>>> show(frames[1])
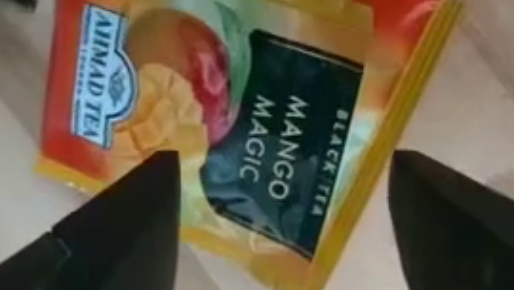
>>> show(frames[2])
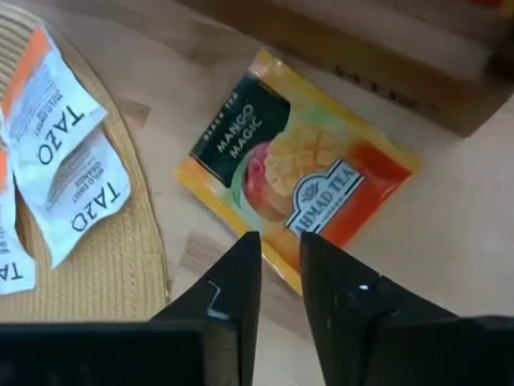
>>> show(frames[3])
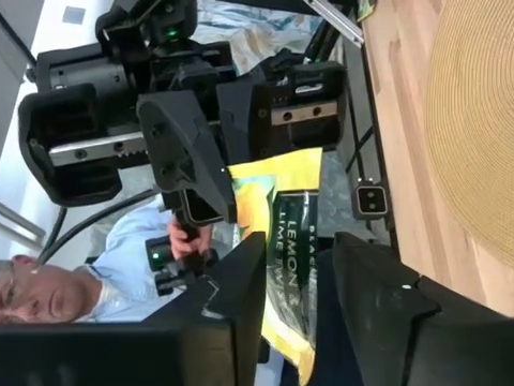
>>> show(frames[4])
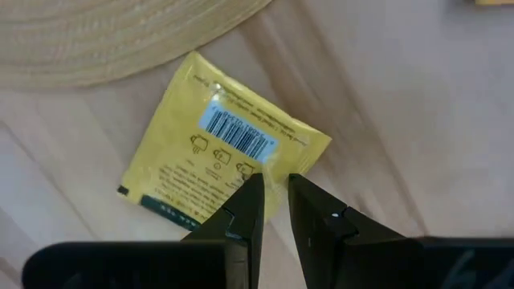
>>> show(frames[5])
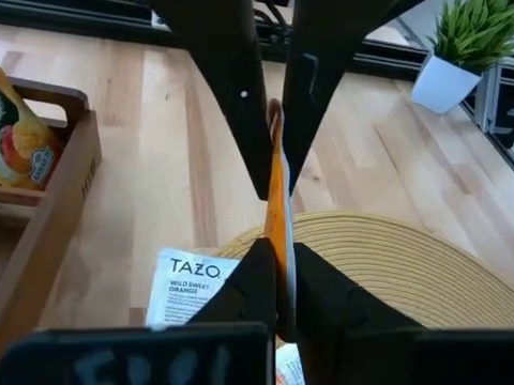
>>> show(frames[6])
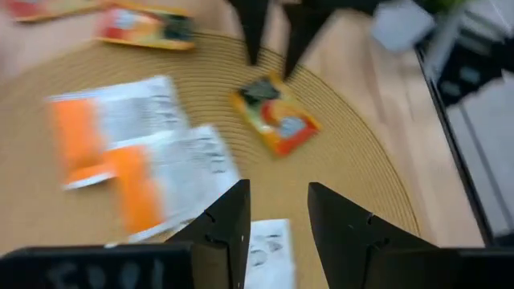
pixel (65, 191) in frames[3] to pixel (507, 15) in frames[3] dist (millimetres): 401
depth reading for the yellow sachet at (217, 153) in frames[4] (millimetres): 107
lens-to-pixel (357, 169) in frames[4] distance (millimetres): 106
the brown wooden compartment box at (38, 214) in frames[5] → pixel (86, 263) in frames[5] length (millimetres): 50
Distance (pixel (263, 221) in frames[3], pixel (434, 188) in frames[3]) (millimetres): 360
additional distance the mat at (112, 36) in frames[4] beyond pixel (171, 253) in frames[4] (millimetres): 68
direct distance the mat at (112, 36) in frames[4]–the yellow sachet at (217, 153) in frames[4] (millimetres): 61
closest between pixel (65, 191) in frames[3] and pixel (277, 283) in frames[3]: pixel (277, 283) in frames[3]
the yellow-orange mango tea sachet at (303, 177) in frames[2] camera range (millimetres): 135
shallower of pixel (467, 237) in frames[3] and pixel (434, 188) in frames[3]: pixel (467, 237) in frames[3]
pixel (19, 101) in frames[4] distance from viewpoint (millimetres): 120
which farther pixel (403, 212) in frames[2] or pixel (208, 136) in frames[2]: pixel (208, 136) in frames[2]
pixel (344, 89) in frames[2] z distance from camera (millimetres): 134
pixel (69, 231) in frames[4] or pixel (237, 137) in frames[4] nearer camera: pixel (237, 137) in frames[4]
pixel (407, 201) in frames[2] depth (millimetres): 125
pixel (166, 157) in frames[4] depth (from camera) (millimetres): 112
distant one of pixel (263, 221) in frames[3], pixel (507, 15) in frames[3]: pixel (507, 15) in frames[3]
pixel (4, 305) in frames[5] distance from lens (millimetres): 163
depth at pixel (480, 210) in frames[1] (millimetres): 84
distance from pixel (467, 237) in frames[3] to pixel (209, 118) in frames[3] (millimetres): 309
